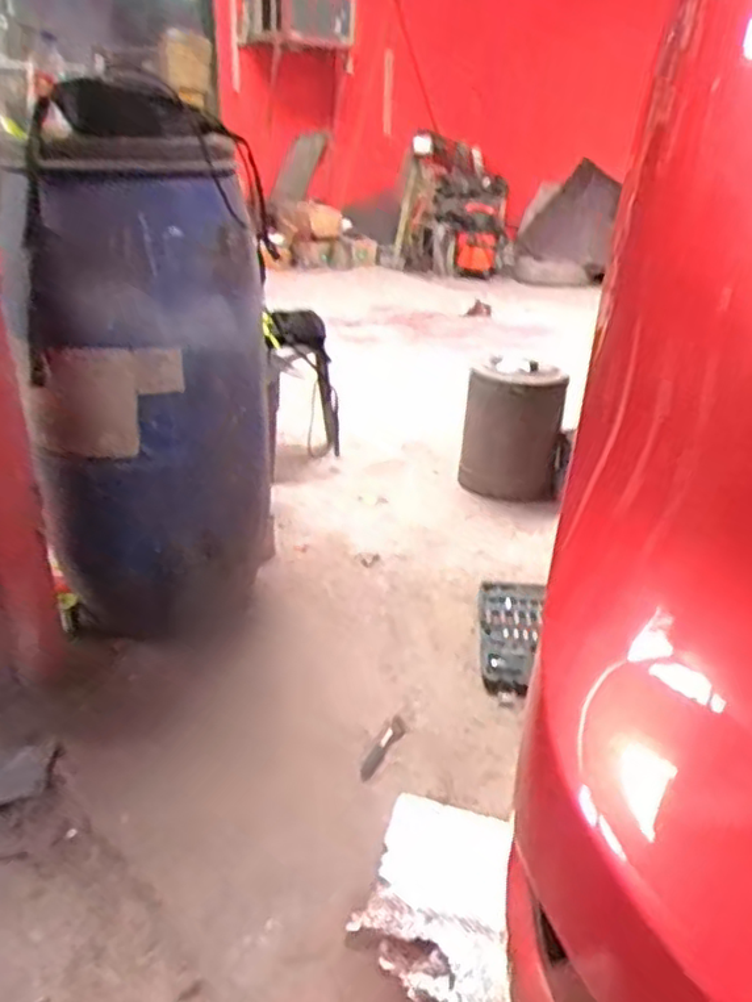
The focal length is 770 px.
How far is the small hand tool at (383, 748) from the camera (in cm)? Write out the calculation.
Opposite edges: (403, 719), (359, 778)
Physical size across the view ≈ 13.1 cm
Size in the image = √((403 − 359)² + (778 − 719)²) = 74 px
Distance from the camera = focal length × physical size ÷ size in the image = 770 × 13.1 ÷ 74 = 136.3 cm
